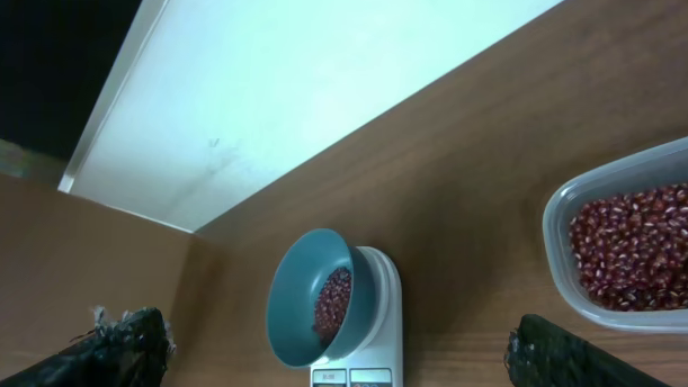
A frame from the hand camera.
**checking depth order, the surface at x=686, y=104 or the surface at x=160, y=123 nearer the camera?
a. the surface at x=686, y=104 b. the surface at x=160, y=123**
a. the surface at x=686, y=104

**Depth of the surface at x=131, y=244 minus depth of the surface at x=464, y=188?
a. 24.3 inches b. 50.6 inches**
a. 24.3 inches

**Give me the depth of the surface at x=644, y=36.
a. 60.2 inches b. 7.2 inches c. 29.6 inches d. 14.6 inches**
d. 14.6 inches

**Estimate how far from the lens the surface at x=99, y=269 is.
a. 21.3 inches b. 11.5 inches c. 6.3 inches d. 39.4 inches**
d. 39.4 inches

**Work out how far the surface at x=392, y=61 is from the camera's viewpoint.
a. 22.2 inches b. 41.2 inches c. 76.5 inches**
a. 22.2 inches

